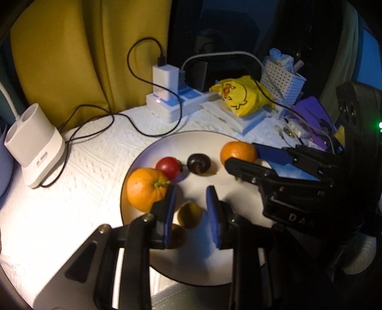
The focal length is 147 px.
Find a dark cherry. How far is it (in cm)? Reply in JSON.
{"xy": [197, 162], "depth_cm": 16.2}
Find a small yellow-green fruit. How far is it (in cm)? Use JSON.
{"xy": [190, 214], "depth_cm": 12.2}
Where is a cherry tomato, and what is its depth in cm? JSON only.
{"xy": [168, 166], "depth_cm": 15.1}
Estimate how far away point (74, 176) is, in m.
0.152
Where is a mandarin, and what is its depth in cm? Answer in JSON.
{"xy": [238, 152], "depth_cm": 15.0}
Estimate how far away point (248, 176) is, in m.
0.123
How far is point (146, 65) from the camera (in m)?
0.203
